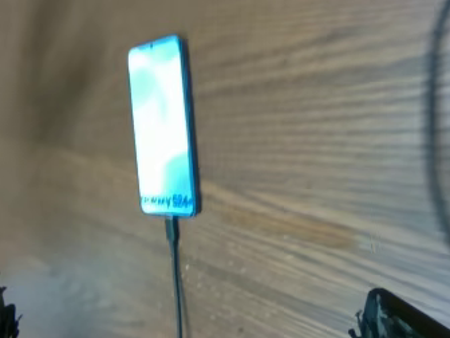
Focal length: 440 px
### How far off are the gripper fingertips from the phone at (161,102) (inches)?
12.2

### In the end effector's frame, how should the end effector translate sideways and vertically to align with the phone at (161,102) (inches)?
left 1.3, down 2.1

